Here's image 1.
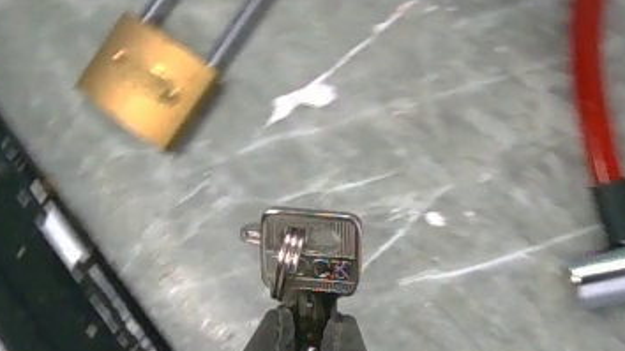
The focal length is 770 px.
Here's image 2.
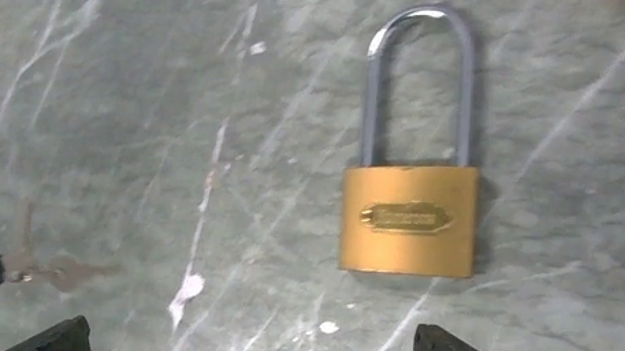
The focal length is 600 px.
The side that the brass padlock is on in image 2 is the right.
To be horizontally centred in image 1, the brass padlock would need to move right.
